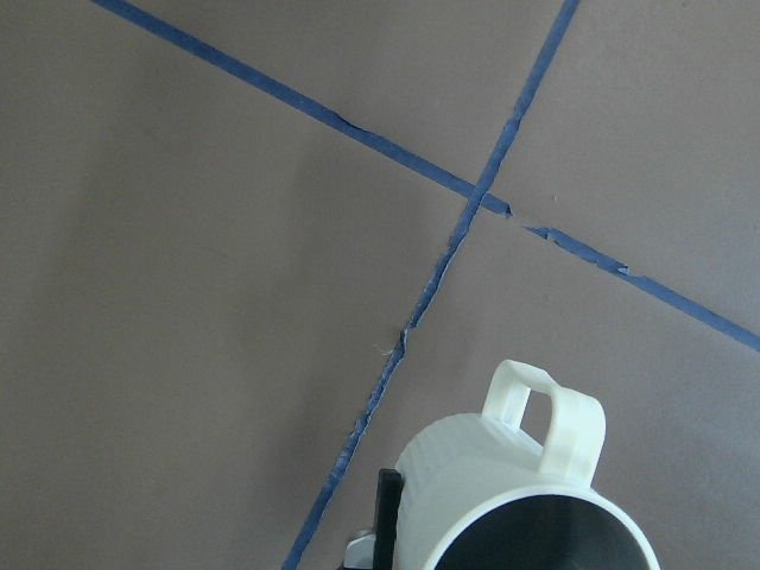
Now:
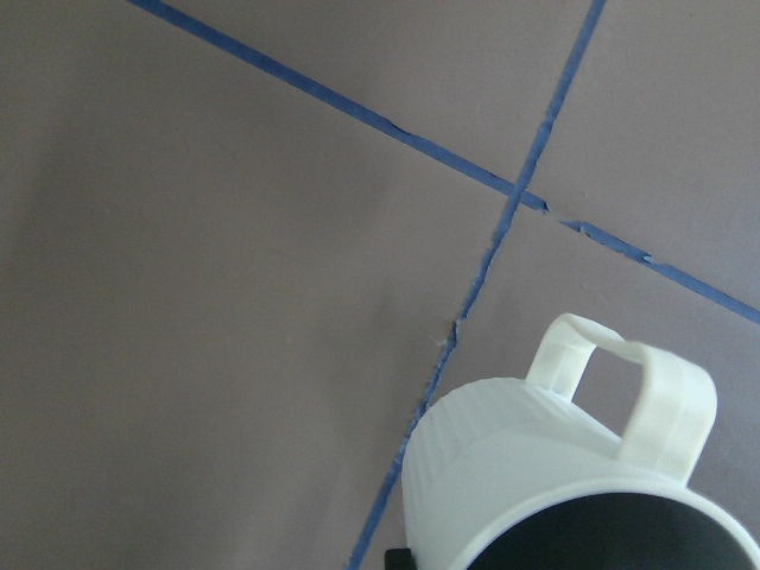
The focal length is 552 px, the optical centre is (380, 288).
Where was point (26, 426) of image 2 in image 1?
out of view
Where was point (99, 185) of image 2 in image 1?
out of view
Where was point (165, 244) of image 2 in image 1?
[24, 166]
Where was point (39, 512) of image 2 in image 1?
out of view
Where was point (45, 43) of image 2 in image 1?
out of view
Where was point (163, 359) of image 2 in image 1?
[16, 291]
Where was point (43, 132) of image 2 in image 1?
out of view
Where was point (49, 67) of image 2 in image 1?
out of view
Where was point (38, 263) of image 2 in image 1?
out of view
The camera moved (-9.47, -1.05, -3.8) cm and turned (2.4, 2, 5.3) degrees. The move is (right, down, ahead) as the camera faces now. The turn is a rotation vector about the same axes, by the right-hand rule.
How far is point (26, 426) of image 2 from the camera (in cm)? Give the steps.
Same point in image 1: out of view, so can't triangulate
Estimated depth ≈ 37.2 cm
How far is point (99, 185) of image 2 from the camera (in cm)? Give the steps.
Same point in image 1: out of view, so can't triangulate
Estimated depth ≈ 37.1 cm
